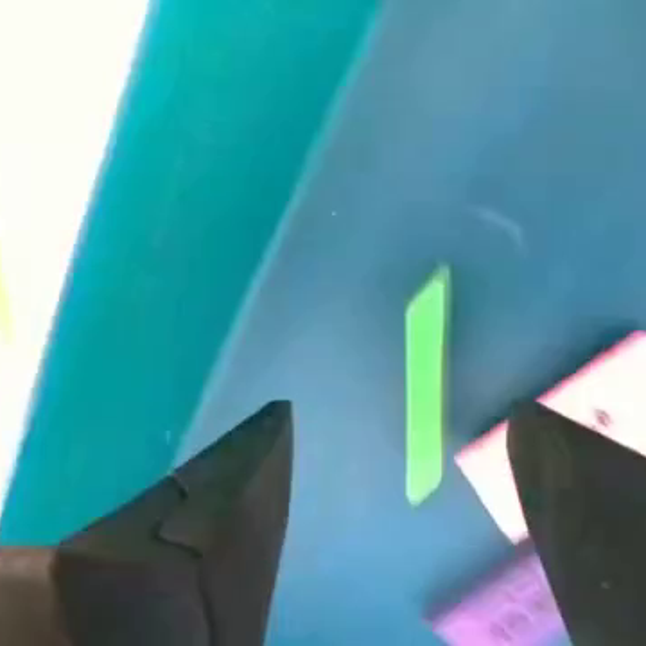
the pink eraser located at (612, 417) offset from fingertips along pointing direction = 1.0 centimeters
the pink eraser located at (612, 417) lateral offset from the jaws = Right by 4.4 centimeters
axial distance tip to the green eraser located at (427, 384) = 1.4 centimeters
